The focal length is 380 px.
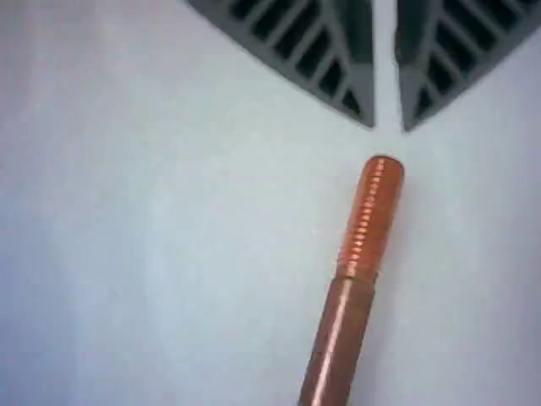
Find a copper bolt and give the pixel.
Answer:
(359, 280)

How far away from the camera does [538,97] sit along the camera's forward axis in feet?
0.565
